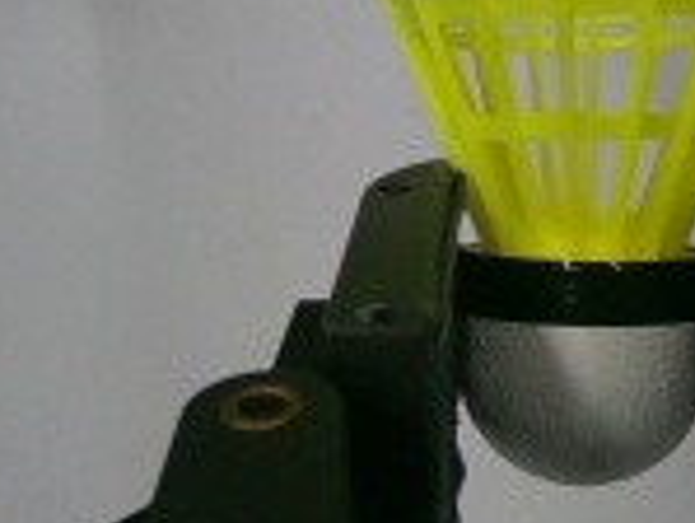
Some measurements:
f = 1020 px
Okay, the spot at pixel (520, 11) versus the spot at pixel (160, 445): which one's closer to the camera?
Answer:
spot at pixel (520, 11)
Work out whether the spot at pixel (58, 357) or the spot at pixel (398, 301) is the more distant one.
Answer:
spot at pixel (58, 357)
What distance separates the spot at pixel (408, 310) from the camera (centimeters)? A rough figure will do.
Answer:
8
